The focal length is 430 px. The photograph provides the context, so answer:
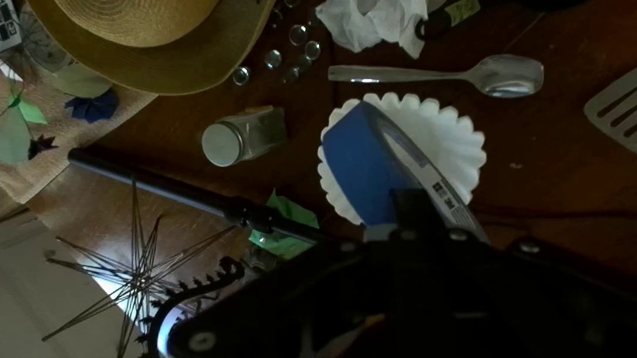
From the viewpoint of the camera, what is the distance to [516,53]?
1.291 feet

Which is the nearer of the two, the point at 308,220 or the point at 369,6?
the point at 369,6

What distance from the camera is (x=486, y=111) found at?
1.375 feet

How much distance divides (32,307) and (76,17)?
4.703ft

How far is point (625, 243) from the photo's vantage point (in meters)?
0.409

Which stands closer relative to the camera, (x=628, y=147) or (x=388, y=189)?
(x=388, y=189)

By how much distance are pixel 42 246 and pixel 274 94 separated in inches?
59.44

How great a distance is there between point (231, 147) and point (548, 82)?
0.991 feet

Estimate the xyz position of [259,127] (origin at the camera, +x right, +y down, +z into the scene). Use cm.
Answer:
(-6.1, -5.4, 44.7)

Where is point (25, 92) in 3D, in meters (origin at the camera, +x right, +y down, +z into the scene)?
(-0.418, -0.124, 0.624)

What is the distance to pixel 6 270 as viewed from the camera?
58.92 inches

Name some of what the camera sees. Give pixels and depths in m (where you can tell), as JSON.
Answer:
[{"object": "white fluted bowl", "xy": [445, 135], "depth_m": 0.416}, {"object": "tape", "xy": [356, 159]}, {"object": "glass jar", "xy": [248, 134]}]

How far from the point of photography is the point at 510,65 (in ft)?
1.253

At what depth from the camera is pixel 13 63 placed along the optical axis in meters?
0.598

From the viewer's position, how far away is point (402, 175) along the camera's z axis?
0.172 meters

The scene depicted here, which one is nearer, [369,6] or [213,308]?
[213,308]

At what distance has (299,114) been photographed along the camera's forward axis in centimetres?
49.4

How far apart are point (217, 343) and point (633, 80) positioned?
1.357 ft
